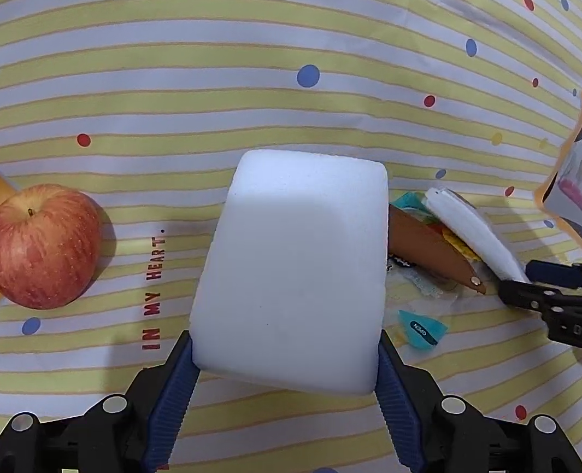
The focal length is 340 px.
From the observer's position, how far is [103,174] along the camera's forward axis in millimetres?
187

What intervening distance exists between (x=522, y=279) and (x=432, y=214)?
0.295ft

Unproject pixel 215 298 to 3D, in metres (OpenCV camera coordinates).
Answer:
(-0.025, 0.021, 0.110)

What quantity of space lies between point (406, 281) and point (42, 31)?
0.868 feet

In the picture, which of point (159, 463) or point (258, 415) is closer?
point (159, 463)

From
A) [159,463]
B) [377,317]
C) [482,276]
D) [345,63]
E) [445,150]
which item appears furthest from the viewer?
[445,150]

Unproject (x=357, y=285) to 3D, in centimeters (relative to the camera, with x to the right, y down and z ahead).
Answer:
(2.3, 1.7, 11.3)

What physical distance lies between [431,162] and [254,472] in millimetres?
258

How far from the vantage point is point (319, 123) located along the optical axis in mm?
212

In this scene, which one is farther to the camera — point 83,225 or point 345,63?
point 345,63

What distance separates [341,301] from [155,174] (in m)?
0.147

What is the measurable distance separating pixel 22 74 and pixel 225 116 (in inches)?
5.10

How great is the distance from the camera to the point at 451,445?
5.7cm

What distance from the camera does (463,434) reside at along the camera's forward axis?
2.32 inches

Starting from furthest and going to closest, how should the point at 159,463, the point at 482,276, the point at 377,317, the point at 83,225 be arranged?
the point at 482,276
the point at 83,225
the point at 377,317
the point at 159,463

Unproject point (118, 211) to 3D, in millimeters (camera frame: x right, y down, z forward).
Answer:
(-117, -18, 207)

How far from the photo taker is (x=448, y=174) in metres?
0.281

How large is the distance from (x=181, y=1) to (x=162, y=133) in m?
0.079

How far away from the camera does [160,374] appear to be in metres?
0.082

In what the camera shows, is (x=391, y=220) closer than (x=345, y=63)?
No

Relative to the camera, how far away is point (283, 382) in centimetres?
9.9

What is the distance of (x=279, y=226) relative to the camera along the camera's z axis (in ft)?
0.409

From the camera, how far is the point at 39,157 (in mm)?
167
